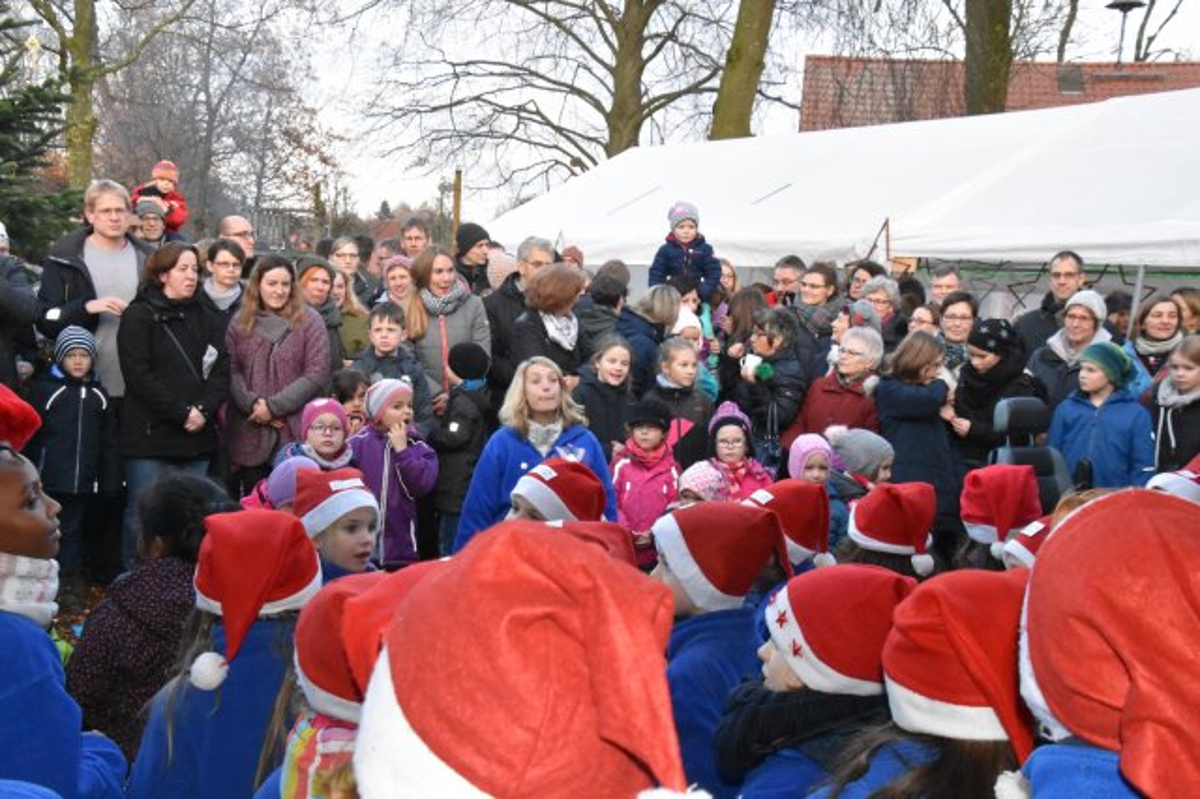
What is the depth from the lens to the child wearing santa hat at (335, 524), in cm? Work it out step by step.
Edge pixels: (336, 468), (336, 578)
Actual size across the line of sight ≈ 37.4 cm
Size in pixels = 578 - 468 = 110 px
Focal length ≈ 1310 px
Depth = focal length × actual size / size in pixels = 1310 × 37.4 / 110 = 445.4 cm
